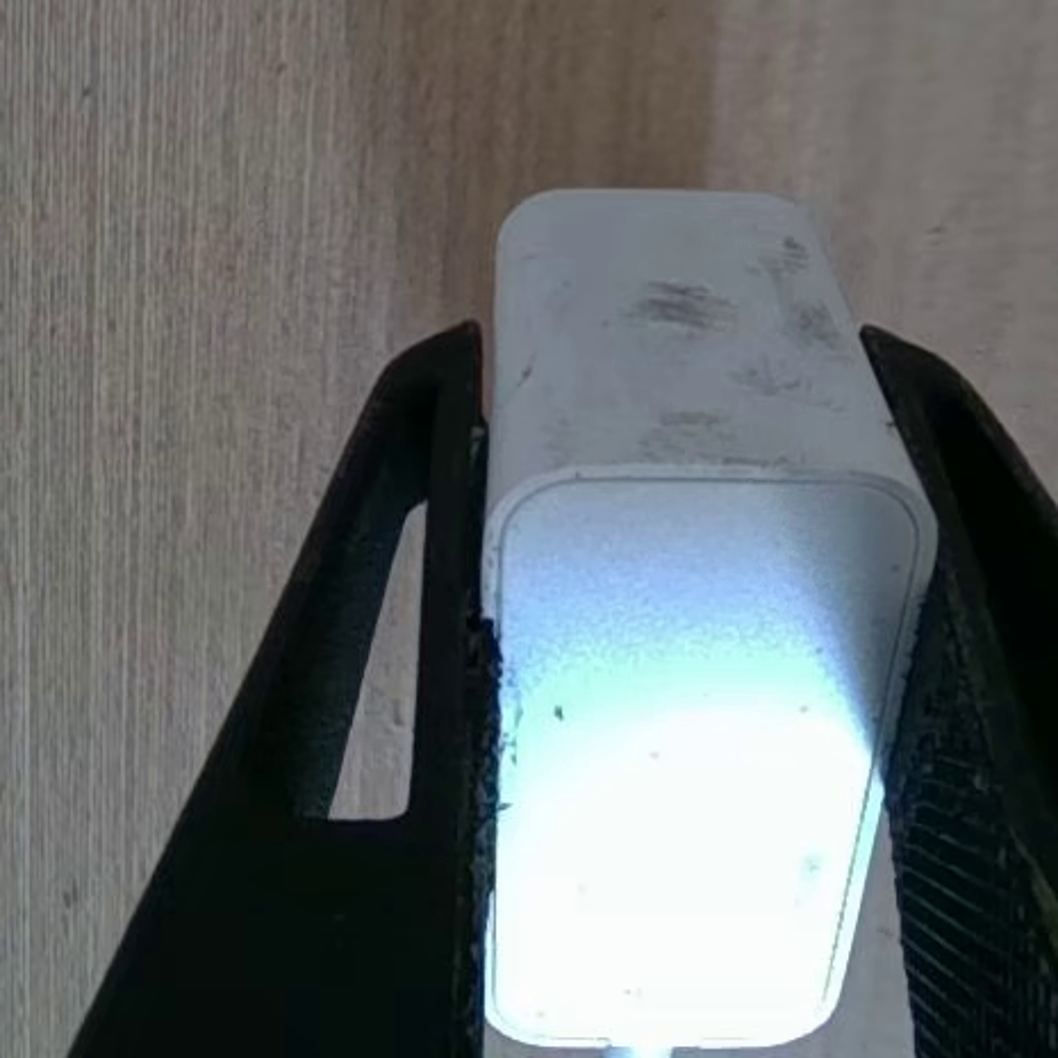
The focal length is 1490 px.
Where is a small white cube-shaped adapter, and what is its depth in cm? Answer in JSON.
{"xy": [706, 567], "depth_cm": 9.8}
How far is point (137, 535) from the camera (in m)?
0.168
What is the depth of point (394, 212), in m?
0.161
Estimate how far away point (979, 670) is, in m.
0.090
